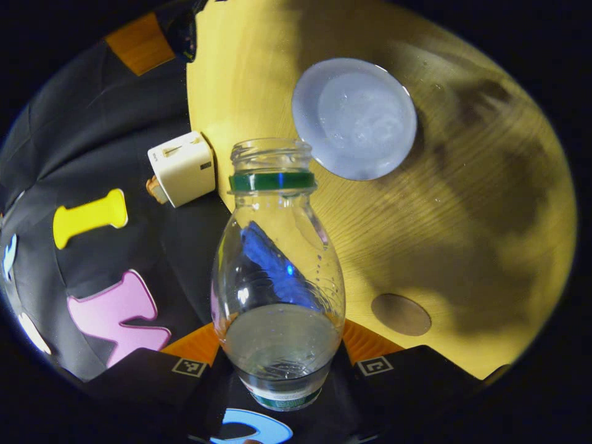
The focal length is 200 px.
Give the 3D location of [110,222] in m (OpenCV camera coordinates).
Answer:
(-0.530, -0.002, 0.378)

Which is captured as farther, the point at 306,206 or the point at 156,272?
the point at 156,272

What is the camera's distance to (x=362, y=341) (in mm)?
83

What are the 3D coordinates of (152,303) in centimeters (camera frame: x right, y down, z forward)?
(-33.5, 22.2, 33.7)

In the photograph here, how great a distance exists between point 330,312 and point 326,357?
0.029m

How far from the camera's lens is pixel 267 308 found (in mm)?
70

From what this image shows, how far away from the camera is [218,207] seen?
568 millimetres

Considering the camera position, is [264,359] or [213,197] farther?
[213,197]

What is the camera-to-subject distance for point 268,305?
0.070 m

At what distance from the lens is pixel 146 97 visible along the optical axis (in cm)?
36.1

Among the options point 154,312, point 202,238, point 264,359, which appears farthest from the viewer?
point 202,238

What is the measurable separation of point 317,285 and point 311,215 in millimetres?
33

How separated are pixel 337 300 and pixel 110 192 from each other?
0.640 metres

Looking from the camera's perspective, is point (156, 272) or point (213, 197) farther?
point (213, 197)

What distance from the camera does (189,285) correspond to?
1.327 feet

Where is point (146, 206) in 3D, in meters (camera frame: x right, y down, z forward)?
(-0.425, -0.052, 0.445)

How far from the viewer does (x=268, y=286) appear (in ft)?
0.232

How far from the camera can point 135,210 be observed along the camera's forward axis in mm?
424

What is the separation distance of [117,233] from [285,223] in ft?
1.923

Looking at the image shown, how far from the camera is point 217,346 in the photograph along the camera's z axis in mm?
76

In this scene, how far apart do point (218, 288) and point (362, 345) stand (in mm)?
80

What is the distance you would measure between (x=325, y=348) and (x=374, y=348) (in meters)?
0.028

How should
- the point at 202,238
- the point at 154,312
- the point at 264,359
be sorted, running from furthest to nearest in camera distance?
the point at 202,238
the point at 154,312
the point at 264,359
